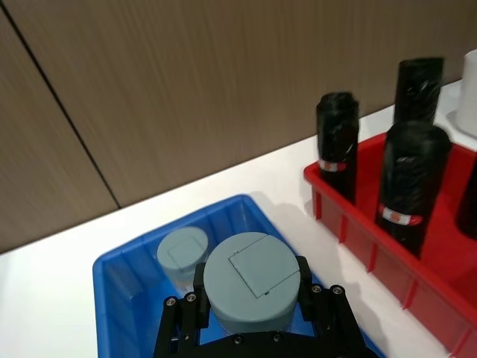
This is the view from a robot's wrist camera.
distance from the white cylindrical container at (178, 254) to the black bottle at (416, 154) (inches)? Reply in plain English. Around 8.1 inches, point to point.
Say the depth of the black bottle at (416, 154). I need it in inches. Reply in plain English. Depth: 8.1 inches.
